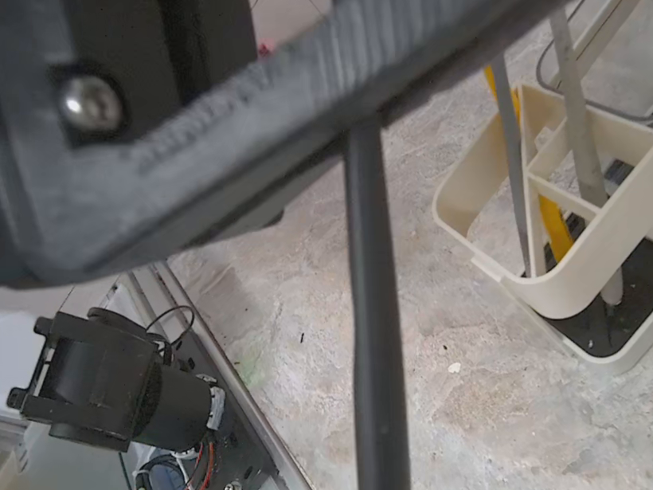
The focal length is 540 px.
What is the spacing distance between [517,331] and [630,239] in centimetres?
12.9

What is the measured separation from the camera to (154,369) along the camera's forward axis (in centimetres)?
45.5

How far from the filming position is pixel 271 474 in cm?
41.8

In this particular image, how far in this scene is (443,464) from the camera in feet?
1.058

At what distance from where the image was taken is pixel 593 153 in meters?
0.222

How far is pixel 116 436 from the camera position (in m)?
0.424

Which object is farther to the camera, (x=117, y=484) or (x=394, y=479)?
(x=117, y=484)

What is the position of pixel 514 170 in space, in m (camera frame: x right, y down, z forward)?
(0.088, -0.031, 0.247)

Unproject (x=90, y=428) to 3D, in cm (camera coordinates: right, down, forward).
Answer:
(-17.3, 12.9, 41.0)

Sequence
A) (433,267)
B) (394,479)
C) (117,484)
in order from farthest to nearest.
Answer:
(117,484)
(433,267)
(394,479)

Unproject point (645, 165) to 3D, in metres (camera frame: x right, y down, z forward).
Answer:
(0.121, -0.028, 0.195)

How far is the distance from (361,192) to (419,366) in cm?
31.2

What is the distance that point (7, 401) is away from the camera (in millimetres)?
386

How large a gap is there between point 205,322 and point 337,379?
0.211 metres

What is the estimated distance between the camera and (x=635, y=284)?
27.3 centimetres

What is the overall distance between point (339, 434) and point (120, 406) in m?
0.169

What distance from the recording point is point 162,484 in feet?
1.582

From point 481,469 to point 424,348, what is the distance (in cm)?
9.1

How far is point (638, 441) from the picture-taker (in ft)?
0.827

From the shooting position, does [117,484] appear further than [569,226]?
Yes

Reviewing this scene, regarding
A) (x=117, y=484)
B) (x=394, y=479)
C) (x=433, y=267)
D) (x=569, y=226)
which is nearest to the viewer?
(x=394, y=479)

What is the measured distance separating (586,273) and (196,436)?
1.203 ft
